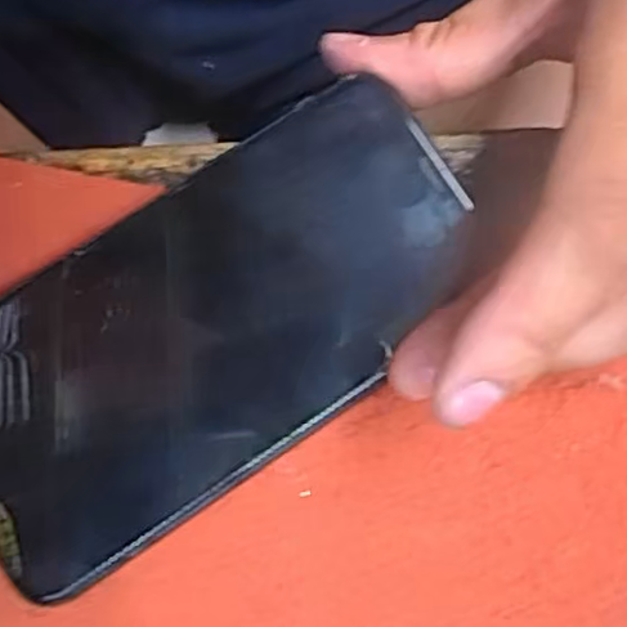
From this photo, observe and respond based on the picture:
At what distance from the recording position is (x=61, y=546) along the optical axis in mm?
199

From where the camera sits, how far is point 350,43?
0.672ft

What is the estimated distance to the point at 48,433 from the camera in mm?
203

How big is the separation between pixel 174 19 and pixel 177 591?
26.7 cm

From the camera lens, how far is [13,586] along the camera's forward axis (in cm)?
20.3

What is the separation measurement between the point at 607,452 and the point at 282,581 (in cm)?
8.8

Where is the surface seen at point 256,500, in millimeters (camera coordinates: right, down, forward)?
(-14, 46, 206)

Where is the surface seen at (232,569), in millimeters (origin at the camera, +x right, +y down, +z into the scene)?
(-19, 62, 204)

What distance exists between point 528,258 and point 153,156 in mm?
115

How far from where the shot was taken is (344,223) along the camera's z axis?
0.202 metres

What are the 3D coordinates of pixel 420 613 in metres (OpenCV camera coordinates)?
(0.026, 0.073, 0.202)

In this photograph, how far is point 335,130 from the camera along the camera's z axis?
0.203 metres

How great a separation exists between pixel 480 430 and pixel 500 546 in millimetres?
28

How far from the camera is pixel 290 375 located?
0.199 m

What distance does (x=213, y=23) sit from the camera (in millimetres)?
379

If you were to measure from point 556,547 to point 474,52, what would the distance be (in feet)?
0.411

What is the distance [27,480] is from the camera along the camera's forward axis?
202 millimetres
